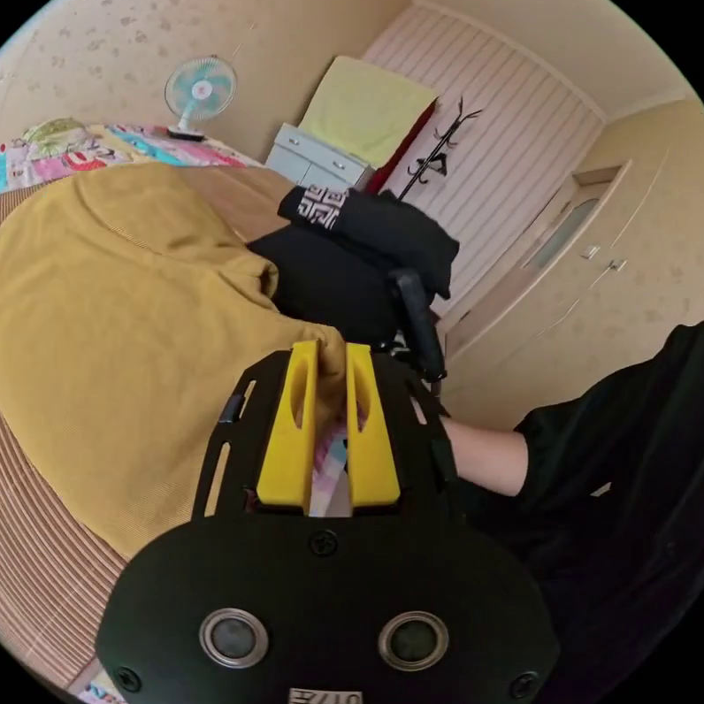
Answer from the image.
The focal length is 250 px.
deeper of the spot at column 497, row 163 and the spot at column 518, row 233: the spot at column 518, row 233
camera depth of the spot at column 514, row 213: 2.30 m
distance from the spot at column 395, row 183 to the spot at column 409, row 542: 3.08 m
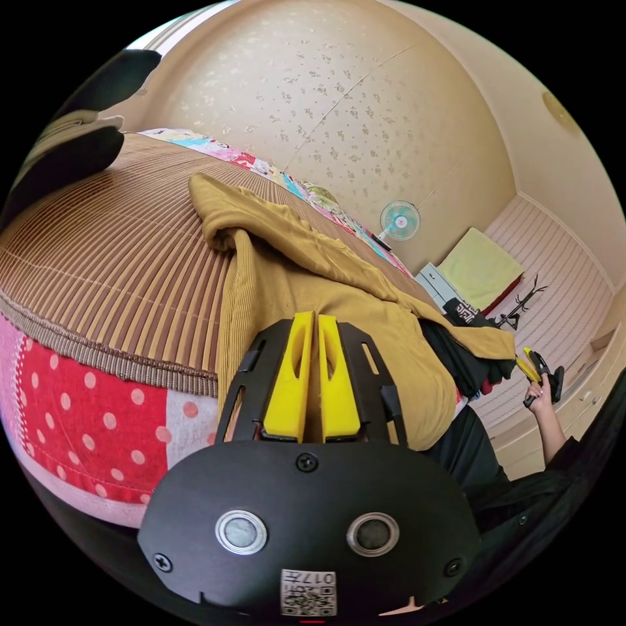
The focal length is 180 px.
deeper of the spot at column 236, row 289 and the spot at column 435, row 230: the spot at column 435, row 230
camera depth of the spot at column 418, row 189: 1.71 m
distance from the spot at column 418, row 189 to the spot at column 236, row 289: 2.59 m
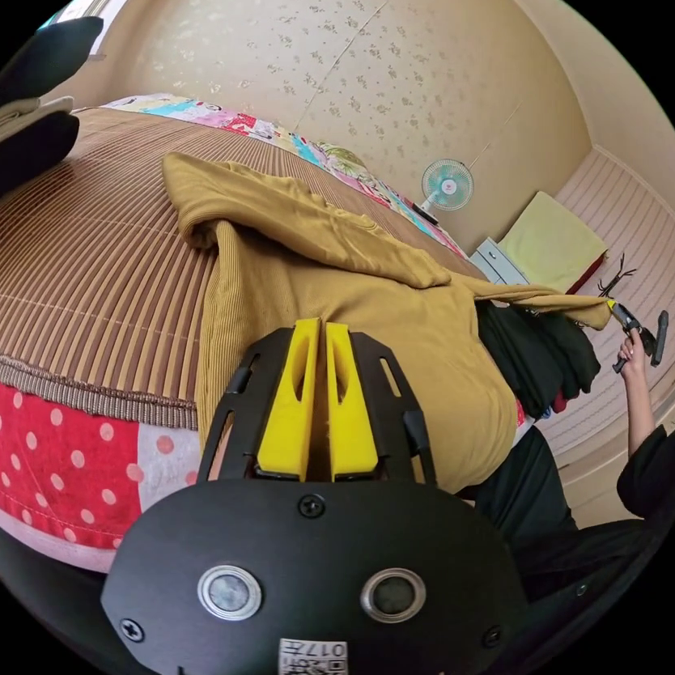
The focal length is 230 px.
deeper of the spot at column 464, row 201 and the spot at column 452, row 252: the spot at column 464, row 201
camera depth of the spot at column 426, row 498: 0.05 m
distance from the spot at column 464, row 201 to the spot at column 427, row 283: 1.74 m
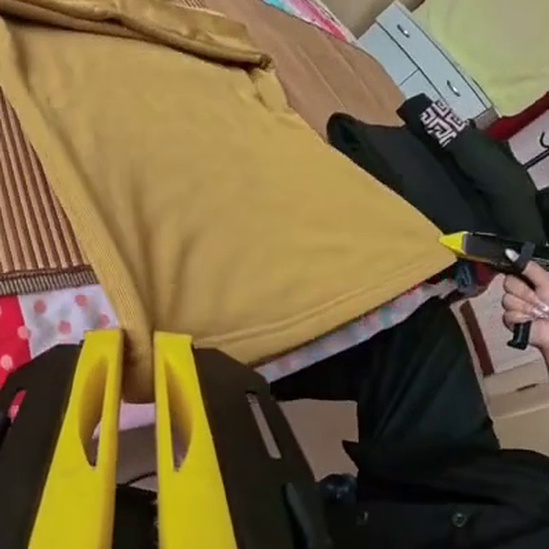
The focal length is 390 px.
deeper of the spot at column 25, row 262 and the spot at column 407, row 140: the spot at column 407, row 140
camera depth of the spot at column 32, row 338: 0.24 m
distance from the spot at column 323, row 47 to the spot at column 333, row 137: 0.75 m
